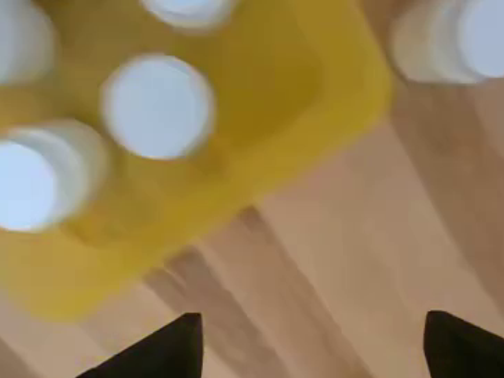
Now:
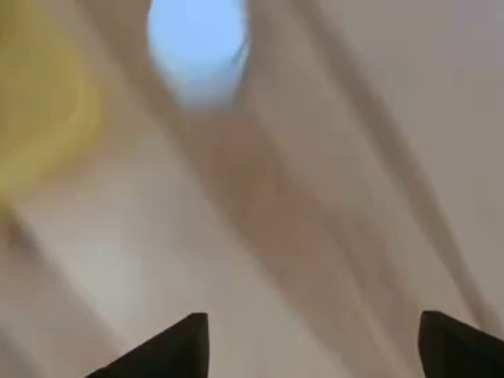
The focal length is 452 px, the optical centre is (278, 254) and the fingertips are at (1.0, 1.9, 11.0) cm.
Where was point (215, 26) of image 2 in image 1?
out of view
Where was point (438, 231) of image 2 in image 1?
out of view
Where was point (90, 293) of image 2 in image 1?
[304, 264]
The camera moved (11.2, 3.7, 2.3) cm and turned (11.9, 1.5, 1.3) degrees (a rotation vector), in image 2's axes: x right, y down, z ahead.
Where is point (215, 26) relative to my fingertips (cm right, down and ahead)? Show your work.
Match in image 1: out of view, so can't triangulate
Estimated depth ≈ 16.2 cm
Right of the camera = (x - centre x) · depth / focal length = (215 - 278) · 16.2 / 452 = -2.3 cm
Down from the camera = (y - centre y) · depth / focal length = (26 - 254) · 16.2 / 452 = -8.2 cm
Offset = (right, down, depth) - fingertips = (-2.3, -8.2, 16.2) - (1.0, 1.9, 11.0) = (-3.3, -10.1, 5.2) cm
Between the fingers? no
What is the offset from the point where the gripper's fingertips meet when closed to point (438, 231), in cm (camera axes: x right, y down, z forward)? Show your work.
Match in image 1: out of view, so can't triangulate
Estimated depth ≈ 25.9 cm
Right of the camera = (x - centre x) · depth / focal length = (438 - 278) · 25.9 / 452 = 9.2 cm
Down from the camera = (y - centre y) · depth / focal length = (231 - 254) · 25.9 / 452 = -1.3 cm
Offset = (right, down, depth) - fingertips = (9.2, -1.3, 25.9) - (1.0, 1.9, 11.0) = (8.2, -3.2, 14.9) cm
Between the fingers? no
